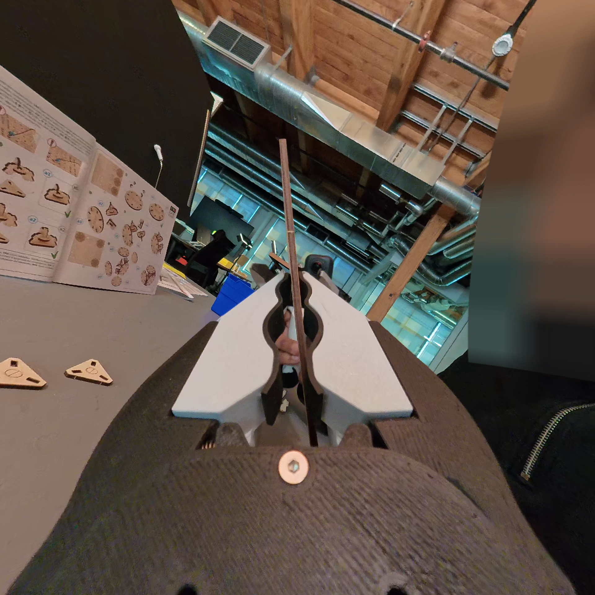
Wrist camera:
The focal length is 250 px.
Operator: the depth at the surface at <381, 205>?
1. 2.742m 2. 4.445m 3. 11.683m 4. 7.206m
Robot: 2
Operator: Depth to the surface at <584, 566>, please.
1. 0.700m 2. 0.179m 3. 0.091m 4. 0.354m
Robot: 2
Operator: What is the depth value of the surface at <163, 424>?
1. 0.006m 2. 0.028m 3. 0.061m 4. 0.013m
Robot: 3
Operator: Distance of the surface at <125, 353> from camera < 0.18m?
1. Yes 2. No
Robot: 2
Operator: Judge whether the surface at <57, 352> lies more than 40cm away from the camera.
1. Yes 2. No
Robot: 2
